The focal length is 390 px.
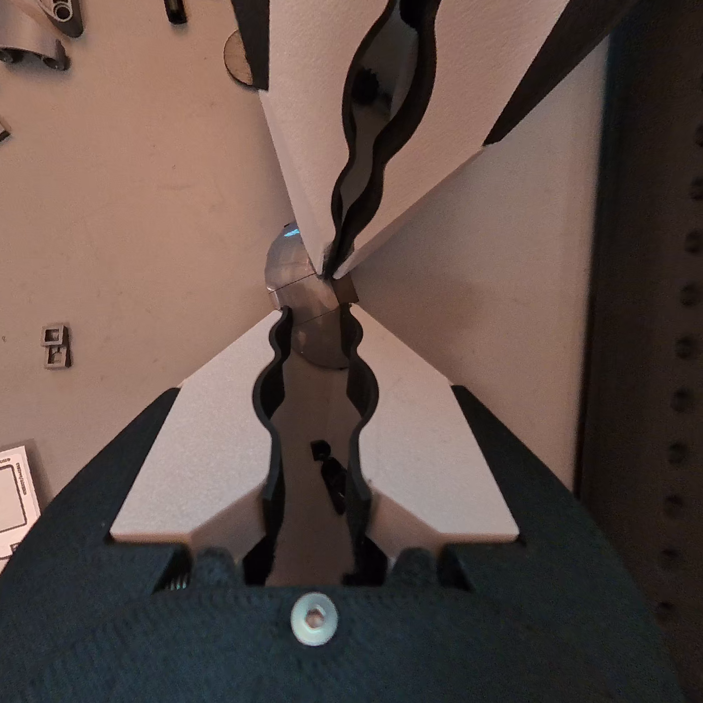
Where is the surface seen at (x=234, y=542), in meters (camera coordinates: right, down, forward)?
(-0.022, 0.034, 0.068)

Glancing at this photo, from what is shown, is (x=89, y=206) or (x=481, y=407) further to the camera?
(x=89, y=206)

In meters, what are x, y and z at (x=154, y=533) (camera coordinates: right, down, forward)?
(-0.033, 0.030, 0.060)

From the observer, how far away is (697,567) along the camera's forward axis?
0.571 feet

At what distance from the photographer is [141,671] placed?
4.2 centimetres

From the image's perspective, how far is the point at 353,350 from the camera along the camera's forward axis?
0.11 meters

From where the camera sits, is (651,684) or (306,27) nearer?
(651,684)

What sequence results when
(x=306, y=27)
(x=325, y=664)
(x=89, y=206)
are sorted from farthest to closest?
(x=89, y=206)
(x=306, y=27)
(x=325, y=664)

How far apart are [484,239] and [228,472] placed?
15.2 centimetres

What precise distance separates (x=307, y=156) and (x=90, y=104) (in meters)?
0.11

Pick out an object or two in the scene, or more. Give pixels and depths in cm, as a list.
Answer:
- small grey bracket (57,347): 14.0 cm
- curved panel (17,28): 13.0 cm
- small grey rounded lego assembly (295,279): 15.3 cm

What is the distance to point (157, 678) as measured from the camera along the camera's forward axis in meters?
0.04

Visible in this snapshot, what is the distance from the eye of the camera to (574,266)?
0.19m

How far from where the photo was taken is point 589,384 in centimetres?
18.2

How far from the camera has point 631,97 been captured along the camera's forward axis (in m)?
0.18

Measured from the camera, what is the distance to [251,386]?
0.09 meters

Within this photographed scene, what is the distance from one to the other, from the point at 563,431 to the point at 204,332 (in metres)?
0.17
